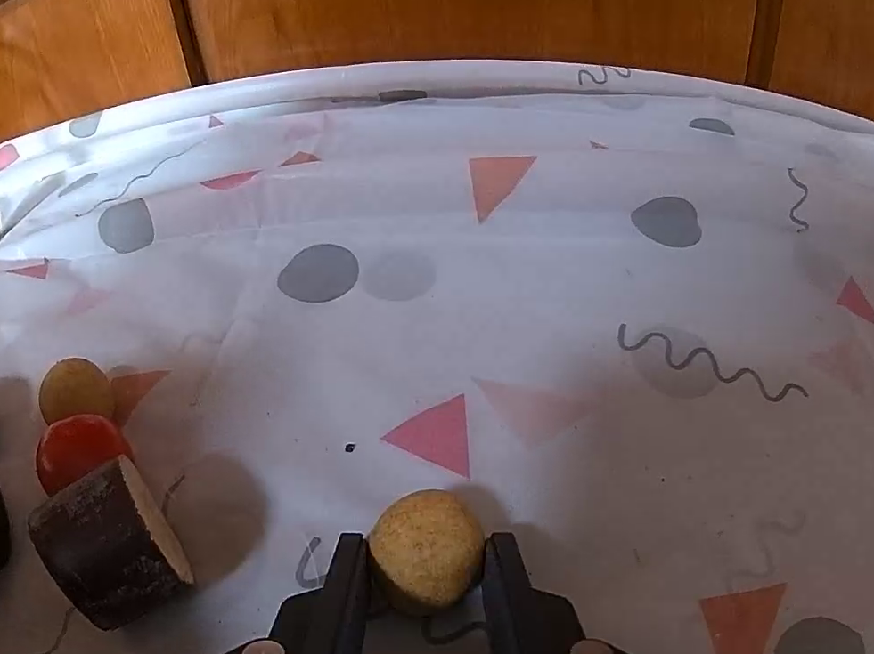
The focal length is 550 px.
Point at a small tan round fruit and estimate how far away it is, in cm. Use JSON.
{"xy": [424, 544], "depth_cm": 11.0}
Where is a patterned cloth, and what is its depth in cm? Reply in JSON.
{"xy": [780, 387], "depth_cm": 15.1}
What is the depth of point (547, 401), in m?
0.155
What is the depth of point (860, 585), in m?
0.105
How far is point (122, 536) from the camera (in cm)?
10.0
